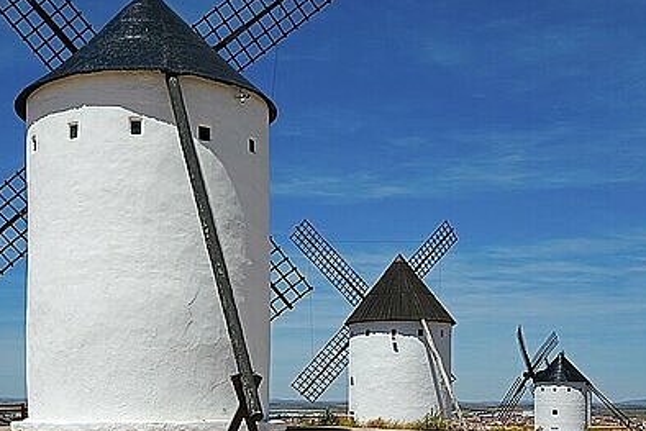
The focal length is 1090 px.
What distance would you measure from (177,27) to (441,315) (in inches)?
773

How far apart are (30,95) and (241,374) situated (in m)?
8.23

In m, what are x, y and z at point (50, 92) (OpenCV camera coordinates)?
(-5.33, -2.40, 21.01)

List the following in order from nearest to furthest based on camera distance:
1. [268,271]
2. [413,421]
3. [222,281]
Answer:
[222,281], [268,271], [413,421]

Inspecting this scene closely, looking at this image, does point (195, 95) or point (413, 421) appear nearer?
point (195, 95)

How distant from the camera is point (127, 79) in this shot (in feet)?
66.6

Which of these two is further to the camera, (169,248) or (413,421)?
(413,421)

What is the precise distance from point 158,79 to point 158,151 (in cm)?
138

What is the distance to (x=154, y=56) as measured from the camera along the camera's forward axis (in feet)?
67.8

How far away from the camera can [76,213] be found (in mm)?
20250

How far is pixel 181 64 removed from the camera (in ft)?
67.7

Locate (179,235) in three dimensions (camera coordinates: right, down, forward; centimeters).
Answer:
(-267, 37, 2011)

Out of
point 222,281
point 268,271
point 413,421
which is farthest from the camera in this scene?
point 413,421

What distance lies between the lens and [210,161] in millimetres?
20747

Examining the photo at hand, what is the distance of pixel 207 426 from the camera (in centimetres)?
1969

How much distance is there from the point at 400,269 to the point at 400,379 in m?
4.56

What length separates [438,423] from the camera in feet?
112

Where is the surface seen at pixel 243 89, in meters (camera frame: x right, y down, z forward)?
(-1.58, -2.51, 21.50)

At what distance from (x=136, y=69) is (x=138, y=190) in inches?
89.9

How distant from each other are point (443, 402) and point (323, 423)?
854 cm

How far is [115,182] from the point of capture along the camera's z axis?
2002cm

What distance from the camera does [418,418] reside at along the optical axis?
3684 centimetres

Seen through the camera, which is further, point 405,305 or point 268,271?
point 405,305
